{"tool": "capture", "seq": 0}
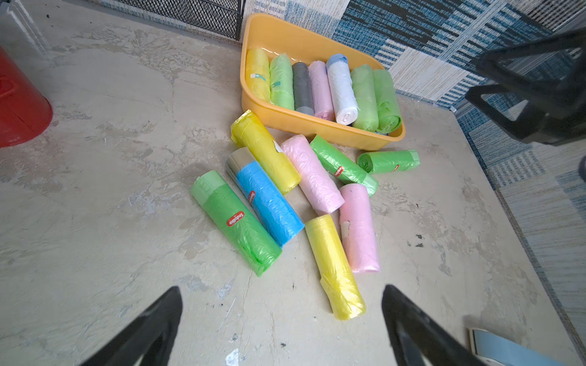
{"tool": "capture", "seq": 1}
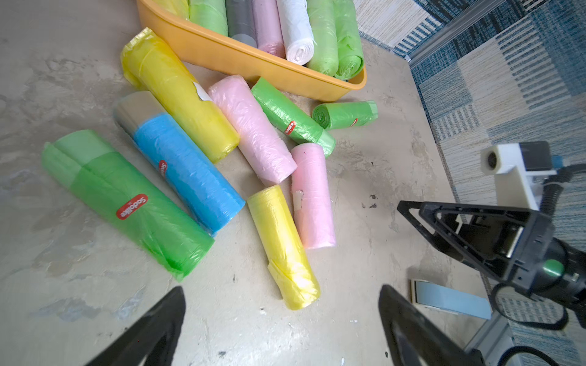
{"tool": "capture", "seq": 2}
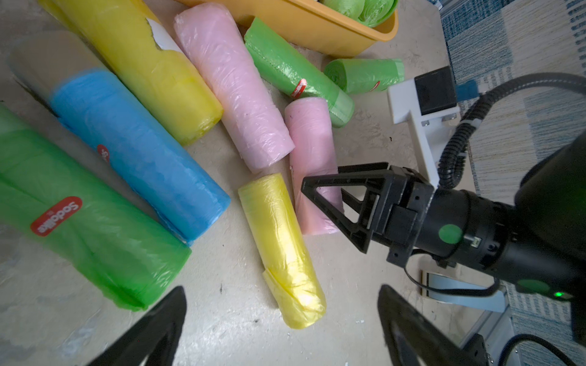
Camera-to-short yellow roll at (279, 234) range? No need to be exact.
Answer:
178 millimetres.
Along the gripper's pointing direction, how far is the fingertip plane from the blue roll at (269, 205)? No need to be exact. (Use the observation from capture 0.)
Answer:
178 millimetres.
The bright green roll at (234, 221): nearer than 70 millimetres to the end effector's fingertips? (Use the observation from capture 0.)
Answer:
Nope.
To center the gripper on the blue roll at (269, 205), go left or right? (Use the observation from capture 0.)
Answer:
Left.
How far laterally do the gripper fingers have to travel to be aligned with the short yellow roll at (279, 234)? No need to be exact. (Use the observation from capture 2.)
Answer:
Left by 3 millimetres.
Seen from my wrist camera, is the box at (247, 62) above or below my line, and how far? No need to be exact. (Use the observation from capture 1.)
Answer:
Up by 93 millimetres.
